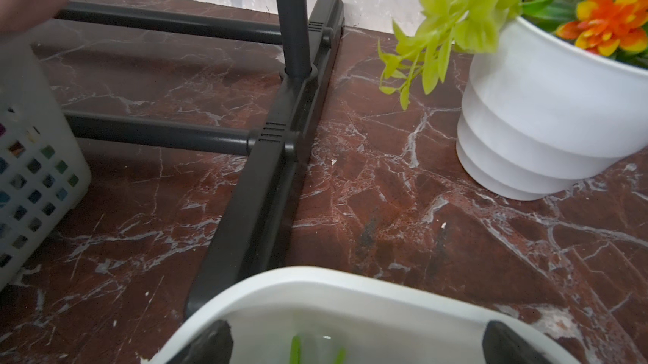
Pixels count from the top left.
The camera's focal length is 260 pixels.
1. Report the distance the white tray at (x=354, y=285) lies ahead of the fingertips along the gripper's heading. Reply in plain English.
The white tray at (x=354, y=285) lies ahead of the gripper tips, along the gripper axis, by 1.3 cm.
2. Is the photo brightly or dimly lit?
Fairly dim, with soft light
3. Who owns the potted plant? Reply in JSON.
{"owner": null, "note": "can't tell from the photo"}
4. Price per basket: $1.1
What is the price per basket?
$1.1
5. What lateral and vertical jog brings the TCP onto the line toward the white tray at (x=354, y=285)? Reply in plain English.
Pointing the fingers straight at the white tray at (x=354, y=285) calls for a shift of 0.1 cm to the left and 0.9 cm up.
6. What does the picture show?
A white ribbed pot with leaves and an orange flower, a black rack base, a white perforated basket and part of a white container sit on a reddish-brown marbled surface.
